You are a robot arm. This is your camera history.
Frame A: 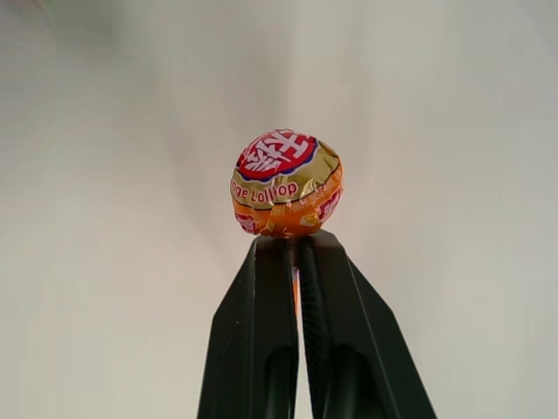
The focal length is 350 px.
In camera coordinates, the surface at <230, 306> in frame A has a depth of 6.8 centimeters.
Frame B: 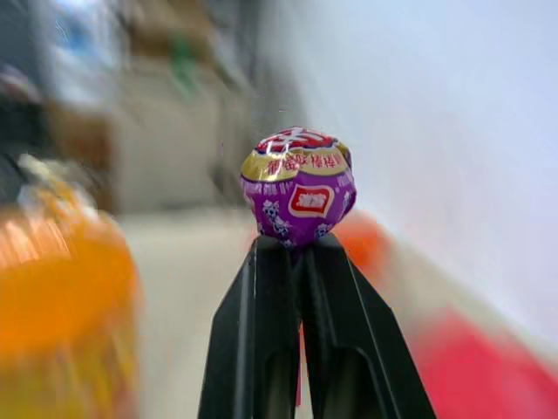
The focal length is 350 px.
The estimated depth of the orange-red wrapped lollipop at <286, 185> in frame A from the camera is 7.9 centimeters.
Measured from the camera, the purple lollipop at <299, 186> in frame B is 7.6 centimeters away.
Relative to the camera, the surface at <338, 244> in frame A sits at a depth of 8.1 centimeters.
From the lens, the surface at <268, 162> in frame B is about 8.0 centimeters away.
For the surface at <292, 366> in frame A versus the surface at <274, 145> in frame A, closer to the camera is the surface at <292, 366> in frame A.
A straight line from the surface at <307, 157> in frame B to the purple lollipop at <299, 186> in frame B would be 0.8 centimeters long.
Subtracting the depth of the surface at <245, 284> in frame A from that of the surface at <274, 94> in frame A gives 7.1 centimeters.
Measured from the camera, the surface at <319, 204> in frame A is 8.1 centimeters away.
